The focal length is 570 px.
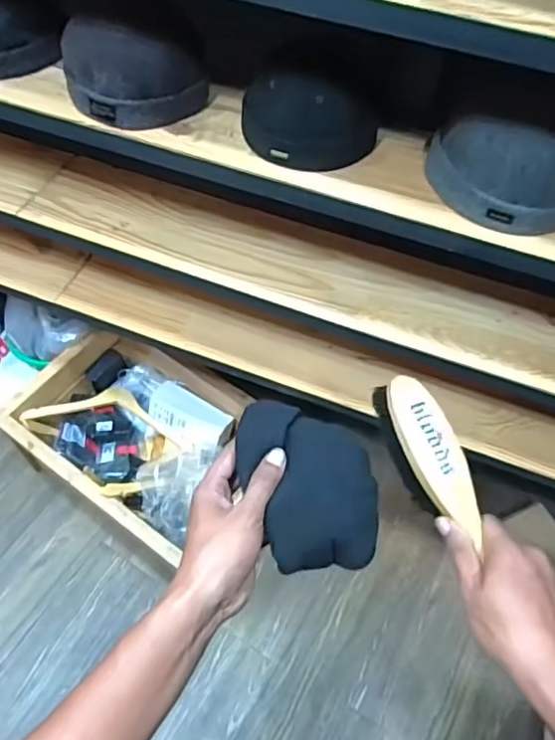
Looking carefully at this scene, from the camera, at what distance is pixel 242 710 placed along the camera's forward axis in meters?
1.346

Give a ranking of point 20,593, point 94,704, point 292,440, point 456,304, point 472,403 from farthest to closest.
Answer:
point 20,593, point 472,403, point 456,304, point 292,440, point 94,704

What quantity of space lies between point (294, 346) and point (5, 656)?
102.3cm

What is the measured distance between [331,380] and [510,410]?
0.344m

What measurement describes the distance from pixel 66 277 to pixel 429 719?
1.311 metres

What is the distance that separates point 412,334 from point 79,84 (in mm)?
579

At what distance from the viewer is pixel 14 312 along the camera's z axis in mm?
1492

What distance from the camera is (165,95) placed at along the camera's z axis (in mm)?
747

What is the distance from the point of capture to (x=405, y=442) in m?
0.500

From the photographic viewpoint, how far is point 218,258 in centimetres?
99.5

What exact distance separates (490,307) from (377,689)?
97.9 cm

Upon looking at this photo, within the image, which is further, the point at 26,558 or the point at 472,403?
the point at 26,558

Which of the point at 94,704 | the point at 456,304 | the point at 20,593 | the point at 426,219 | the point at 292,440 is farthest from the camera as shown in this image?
the point at 20,593

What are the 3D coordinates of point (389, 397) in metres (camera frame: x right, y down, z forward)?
(0.099, 0.024, 0.511)

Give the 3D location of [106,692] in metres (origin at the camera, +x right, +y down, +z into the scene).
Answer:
(-0.115, 0.217, 0.386)

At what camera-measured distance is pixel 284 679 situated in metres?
1.374

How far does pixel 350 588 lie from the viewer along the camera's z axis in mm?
1490

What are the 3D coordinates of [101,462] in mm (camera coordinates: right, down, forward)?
(-455, 239, 1491)

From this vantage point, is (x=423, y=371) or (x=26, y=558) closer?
(x=423, y=371)

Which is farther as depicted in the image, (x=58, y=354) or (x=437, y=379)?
(x=58, y=354)

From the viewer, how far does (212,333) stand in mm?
1198

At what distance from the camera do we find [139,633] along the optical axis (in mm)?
407

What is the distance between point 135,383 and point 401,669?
3.301 feet
